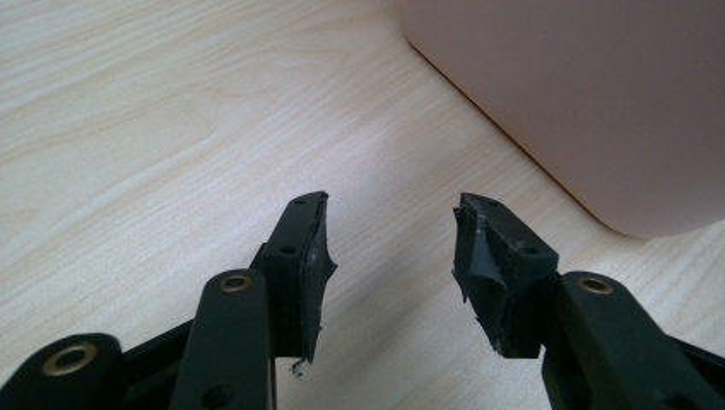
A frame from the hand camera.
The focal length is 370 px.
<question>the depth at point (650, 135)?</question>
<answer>10.3 centimeters</answer>
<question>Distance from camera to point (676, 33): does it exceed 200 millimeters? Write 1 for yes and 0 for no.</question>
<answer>0</answer>
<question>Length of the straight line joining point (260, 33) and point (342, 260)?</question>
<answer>11.9 centimeters</answer>
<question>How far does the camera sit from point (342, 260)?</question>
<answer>13.4 centimeters</answer>
